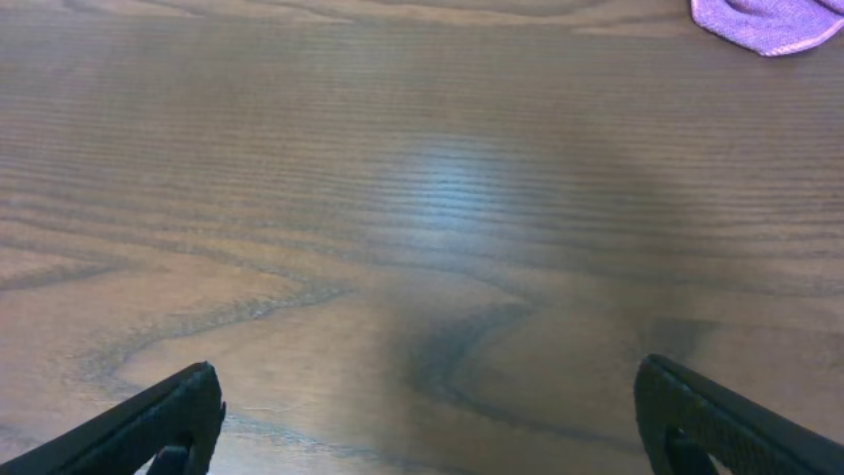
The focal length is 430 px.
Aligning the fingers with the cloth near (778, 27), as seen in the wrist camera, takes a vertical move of 7.9 centimetres up.
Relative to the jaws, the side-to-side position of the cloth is 20.7 centimetres to the right.
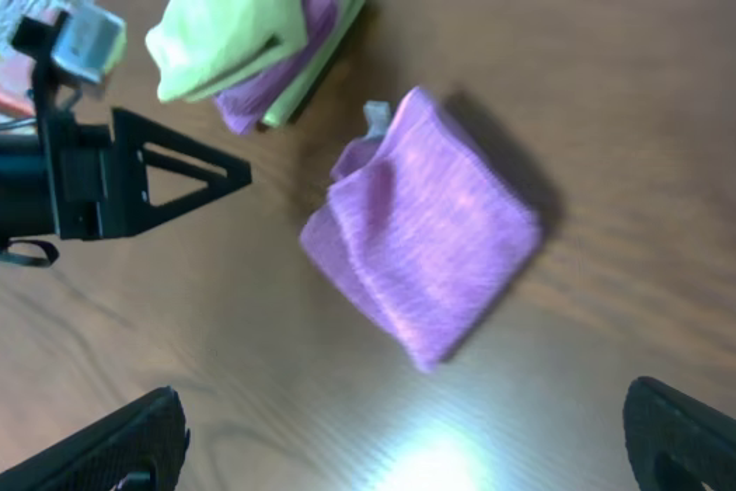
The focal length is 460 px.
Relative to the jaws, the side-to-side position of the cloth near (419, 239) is 1.7 centimetres to the right.
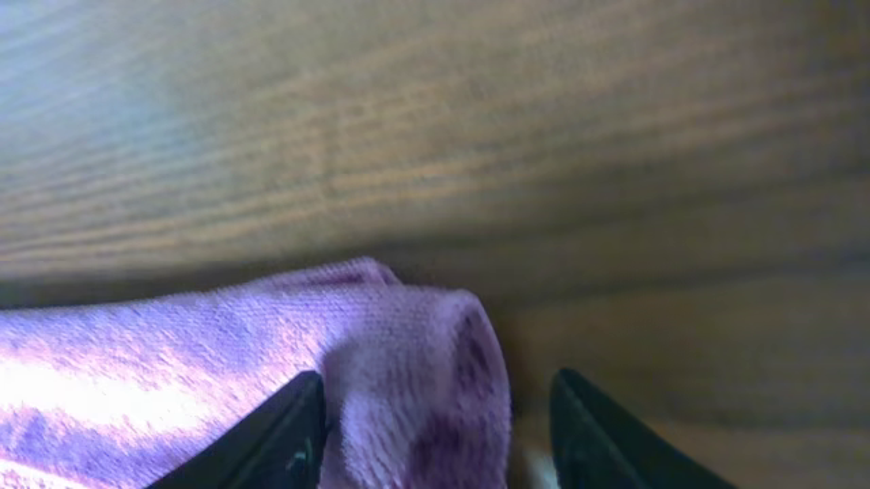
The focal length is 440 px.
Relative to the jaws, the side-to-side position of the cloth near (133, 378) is 8.9 centimetres to the left.
